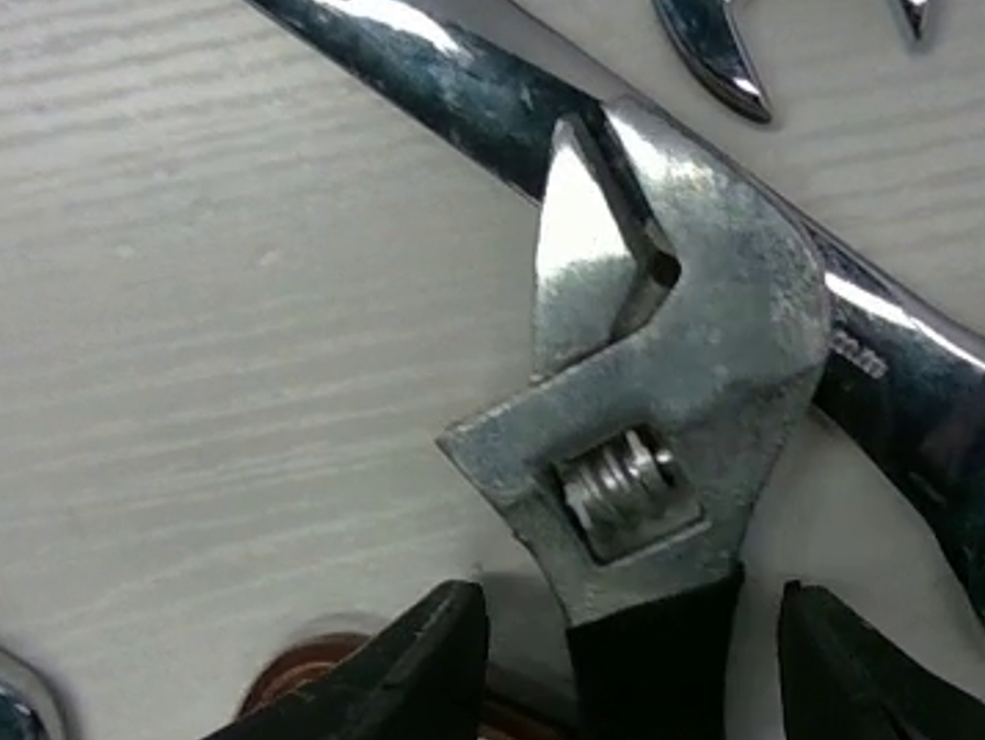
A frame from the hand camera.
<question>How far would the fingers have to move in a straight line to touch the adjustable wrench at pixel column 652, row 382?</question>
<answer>Approx. 3.6 centimeters.</answer>
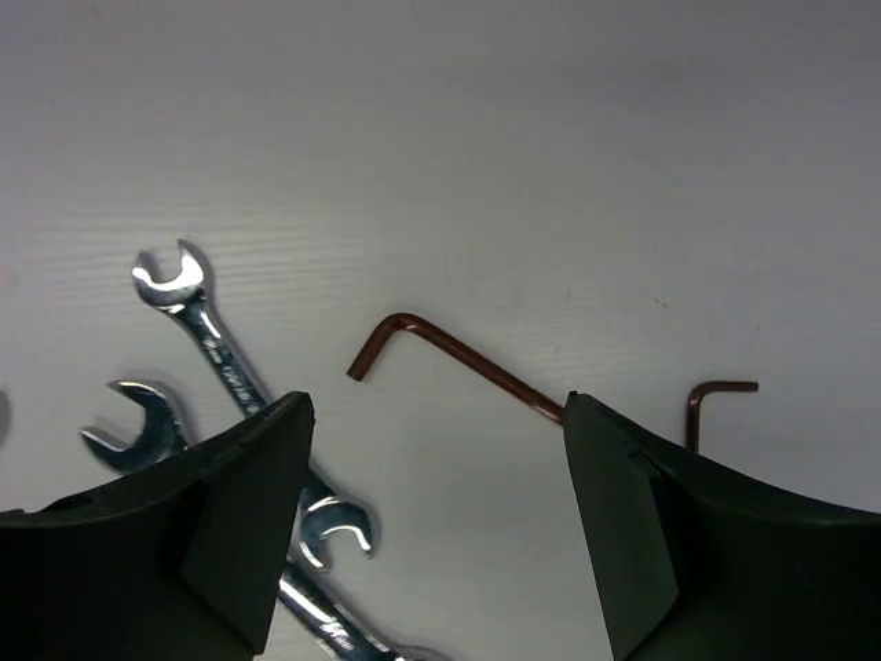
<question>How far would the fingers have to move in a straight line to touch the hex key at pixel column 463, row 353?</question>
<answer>Approx. 9.2 centimeters.</answer>
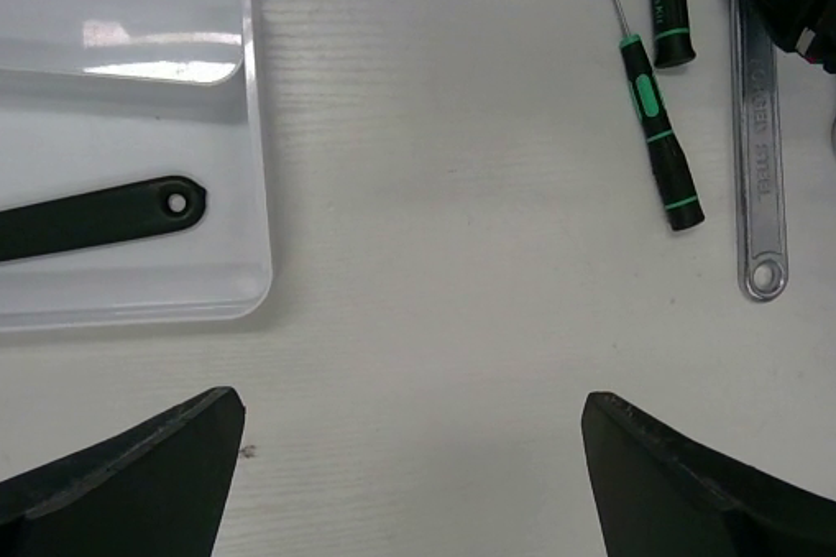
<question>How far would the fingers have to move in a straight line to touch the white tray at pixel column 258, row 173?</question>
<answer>Approx. 18.2 centimeters.</answer>
